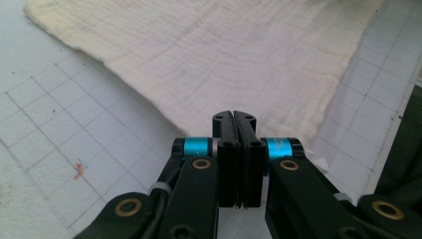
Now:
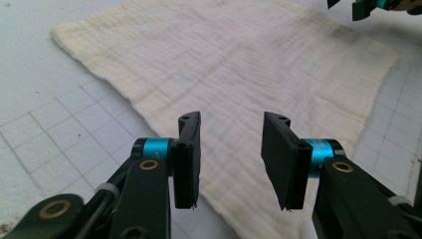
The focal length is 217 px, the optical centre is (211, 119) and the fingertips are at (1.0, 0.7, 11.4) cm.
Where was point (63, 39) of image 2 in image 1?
[37, 15]
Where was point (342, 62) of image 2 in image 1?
[327, 8]
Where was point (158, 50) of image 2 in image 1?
[132, 17]
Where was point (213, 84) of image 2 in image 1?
[187, 45]
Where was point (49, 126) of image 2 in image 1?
[25, 105]
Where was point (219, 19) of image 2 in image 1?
out of view
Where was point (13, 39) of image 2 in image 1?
out of view
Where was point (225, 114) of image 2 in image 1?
[199, 70]
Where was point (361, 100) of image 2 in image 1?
[345, 43]
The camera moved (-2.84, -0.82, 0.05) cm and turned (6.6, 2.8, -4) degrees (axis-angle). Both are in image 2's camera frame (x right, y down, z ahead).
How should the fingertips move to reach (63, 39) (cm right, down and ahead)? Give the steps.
In image 1: (37, 15)
Lens distortion: small
Without the rotation = (37, 15) rotated by (-6.6, -2.8, 4) degrees = (35, 29)
Shift in x = 35 − 63 = -28 px
Pixels from centre = 35 − 211 = -176 px
Depth = (focal length × move right − pixels from centre × move ahead) / shift = (217 × (-2.84) − (-176) × 0.05) / (-28) = (-616.28 − (-8.8)) / (-28) = -607.48 / (-28) = 21.7 cm
Right of the camera ≈ -15.0 cm
Down from the camera ≈ -8.1 cm
Offset = (right, down, depth) − fingertips = (-15.0, -8.1, 21.7) − (1.0, 0.7, 11.4) = (-16.0, -8.8, 10.3) cm
Between the fingers? no
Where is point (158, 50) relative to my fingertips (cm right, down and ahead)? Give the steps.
In image 1: (132, 17)
Lens distortion: small
Without the rotation = (132, 17) rotated by (-6.6, -2.8, 4) degrees = (130, 39)
Shift in x = 130 − 158 = -28 px
Pixels from centre = 130 − 211 = -81 px
Depth = (focal length × move right − pixels from centre × move ahead) / shift = (217 × (-2.84) − (-81) × 0.05) / (-28) = (-616.28 − (-4.05)) / (-28) = -612.23 / (-28) = 21.9 cm
Right of the camera = (x − centre x) × depth / focal length = (158 − 211) × 21.9 / 217 = -5.3 cm
Down from the camera = (y − centre y) × depth / focal length = (50 − 119) × 21.9 / 217 = -7.0 cm
Offset = (right, down, depth) − fingertips = (-5.3, -7.0, 21.9) − (1.0, 0.7, 11.4) = (-6.3, -7.7, 10.5) cm
Between the fingers? no
